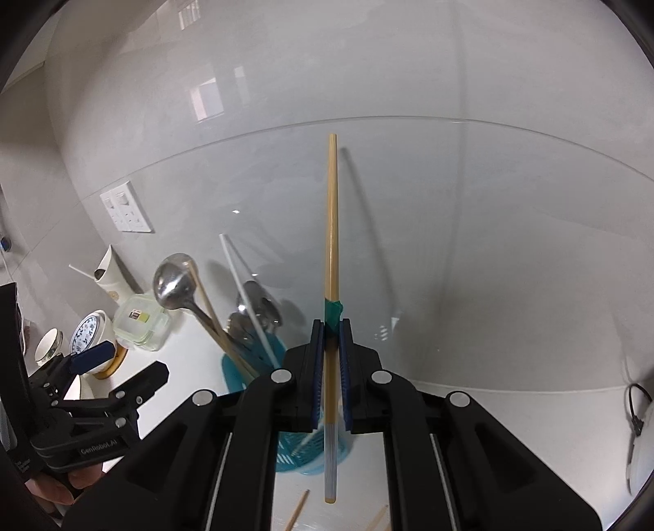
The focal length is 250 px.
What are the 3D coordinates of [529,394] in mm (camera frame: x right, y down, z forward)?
(300, 197, 260)

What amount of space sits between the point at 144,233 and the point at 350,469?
475mm

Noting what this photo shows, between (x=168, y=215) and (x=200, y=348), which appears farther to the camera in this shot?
(x=200, y=348)

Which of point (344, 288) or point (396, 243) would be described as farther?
point (344, 288)

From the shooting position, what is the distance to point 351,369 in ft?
0.281

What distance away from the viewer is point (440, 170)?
0.133m

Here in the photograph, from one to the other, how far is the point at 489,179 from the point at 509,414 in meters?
0.340

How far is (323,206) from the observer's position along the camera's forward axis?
18.4cm

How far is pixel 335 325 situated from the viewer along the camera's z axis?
0.405 ft

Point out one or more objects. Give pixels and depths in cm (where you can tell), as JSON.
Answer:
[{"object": "upright wooden chopstick", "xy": [331, 228]}, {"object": "cable", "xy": [631, 401]}, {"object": "holder", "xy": [233, 375], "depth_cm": 25.8}]

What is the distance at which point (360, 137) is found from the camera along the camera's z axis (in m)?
0.138

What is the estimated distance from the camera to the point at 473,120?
0.344 feet

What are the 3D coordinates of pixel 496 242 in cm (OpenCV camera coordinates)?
(11.3, -1.7, 14.9)

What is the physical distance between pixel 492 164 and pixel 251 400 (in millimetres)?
163

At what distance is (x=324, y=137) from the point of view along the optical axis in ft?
0.476

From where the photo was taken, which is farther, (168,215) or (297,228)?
(168,215)

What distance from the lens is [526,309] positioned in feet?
0.571

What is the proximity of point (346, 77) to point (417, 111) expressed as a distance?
0.044 m
